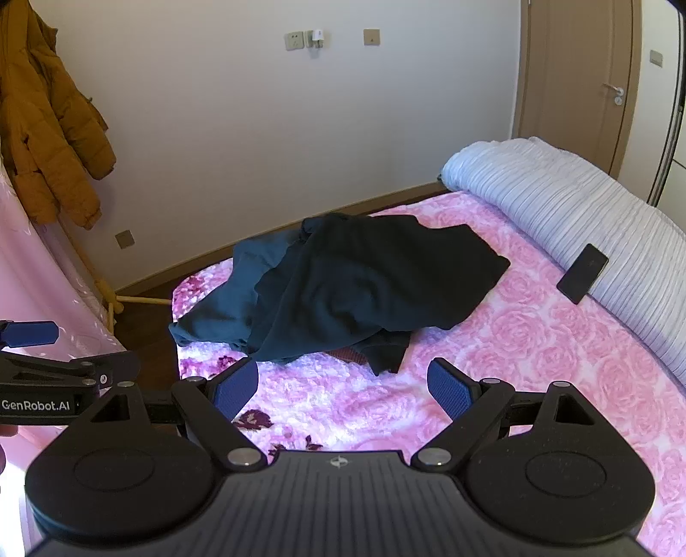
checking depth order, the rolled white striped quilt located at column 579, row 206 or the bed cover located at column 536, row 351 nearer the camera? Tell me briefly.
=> The bed cover sits closer.
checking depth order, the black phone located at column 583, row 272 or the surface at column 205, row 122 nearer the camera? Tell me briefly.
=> The black phone located at column 583, row 272 sits closer.
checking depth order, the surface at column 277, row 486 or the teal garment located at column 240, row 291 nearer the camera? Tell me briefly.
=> The surface at column 277, row 486 sits closer.
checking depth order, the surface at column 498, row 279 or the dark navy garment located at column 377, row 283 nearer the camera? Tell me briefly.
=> The dark navy garment located at column 377, row 283 sits closer.
